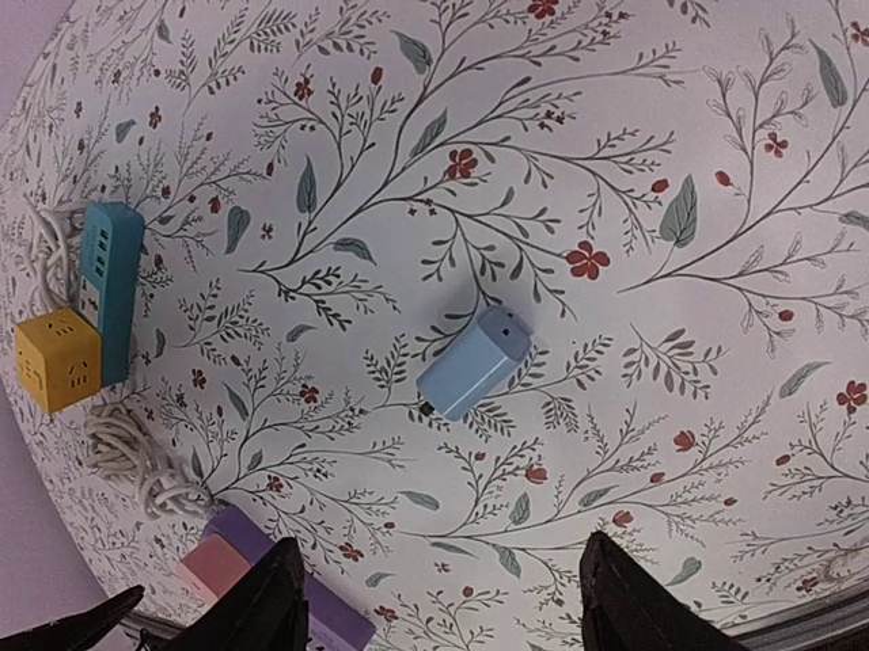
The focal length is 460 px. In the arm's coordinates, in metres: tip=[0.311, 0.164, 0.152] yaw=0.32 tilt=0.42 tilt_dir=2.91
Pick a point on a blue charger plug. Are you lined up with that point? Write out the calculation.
Blue charger plug: at (493, 346)
Spot straight below the gripper: (542, 368)
Gap right in the image ≈ -0.014 m
Gap up in the image ≈ 0.021 m
Image right, in the arm's axes = (cos(yaw), sin(yaw)) = (cos(0.32), sin(0.32)) = (0.949, 0.315)
Image up, in the arm's axes = (-sin(yaw), cos(yaw)) = (-0.315, 0.949)
Move = gap right × image right + gap up × image up = -0.014 × (0.949, 0.315) + 0.021 × (-0.315, 0.949) = (-0.020, 0.016) m
Goal = tip + move = (0.311, 0.164) + (-0.020, 0.016) = (0.291, 0.180) m
Distance to move = √((-0.020)² + 0.016²) = 0.026 m
Lined up (within 0.02 m)? 0.026 ≥ 0.02, so no
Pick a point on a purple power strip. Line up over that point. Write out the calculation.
Purple power strip: at (340, 629)
Spot straight below the gripper: (542, 368)
Gap right in the image ≈ -0.130 m
Gap up in the image ≈ -0.218 m
Image right, in the arm's axes = (cos(yaw), sin(yaw)) = (cos(0.32), sin(0.32)) = (0.949, 0.315)
Image up, in the arm's axes = (-sin(yaw), cos(yaw)) = (-0.315, 0.949)
Move = gap right × image right + gap up × image up = -0.130 × (0.949, 0.315) + (-0.218) × (-0.315, 0.949) = (-0.055, -0.248) m
Goal = tip + move = (0.311, 0.164) + (-0.055, -0.248) = (0.256, -0.084) m
Distance to move = √((-0.055)² + (-0.248)²) = 0.254 m
Already lined up (within 0.02 m)? 0.254 ≥ 0.02, so no
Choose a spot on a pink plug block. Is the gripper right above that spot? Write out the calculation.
Pink plug block: at (212, 568)
Spot straight below the gripper: (542, 368)
Gap right in the image ≈ -0.210 m
Gap up in the image ≈ -0.158 m
Image right, in the arm's axes = (cos(yaw), sin(yaw)) = (cos(0.32), sin(0.32)) = (0.949, 0.315)
Image up, in the arm's axes = (-sin(yaw), cos(yaw)) = (-0.315, 0.949)
Move = gap right × image right + gap up × image up = -0.210 × (0.949, 0.315) + (-0.158) × (-0.315, 0.949) = (-0.150, -0.216) m
Goal = tip + move = (0.311, 0.164) + (-0.150, -0.216) = (0.161, -0.052) m
Distance to move = √((-0.150)² + (-0.216)²) = 0.263 m
Lined up (within 0.02 m)? 0.263 ≥ 0.02, so no
